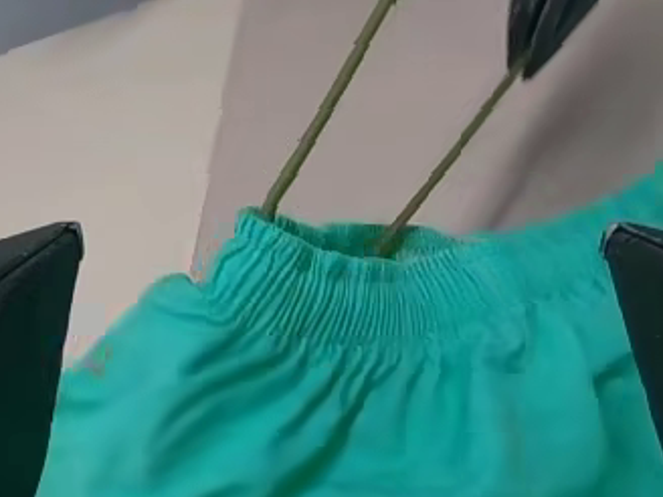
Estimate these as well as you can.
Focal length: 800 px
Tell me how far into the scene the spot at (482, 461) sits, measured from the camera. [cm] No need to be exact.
28
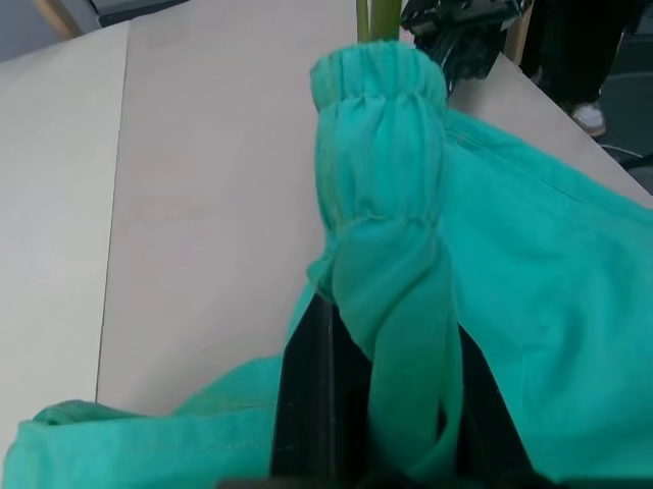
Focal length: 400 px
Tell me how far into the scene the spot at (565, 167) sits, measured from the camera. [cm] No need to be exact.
24
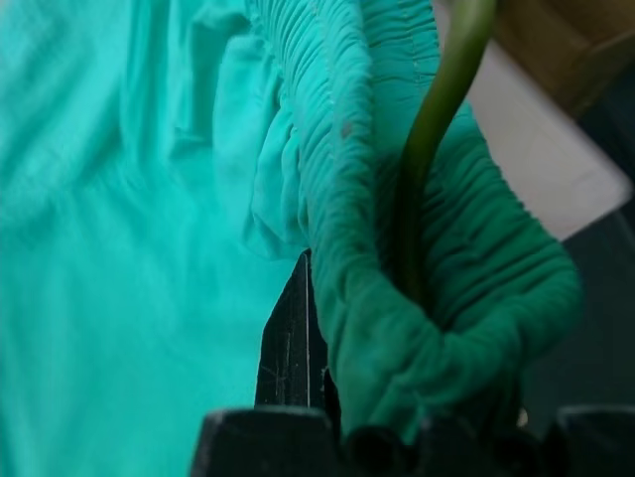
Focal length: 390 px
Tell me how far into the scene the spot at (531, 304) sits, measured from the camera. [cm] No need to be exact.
9
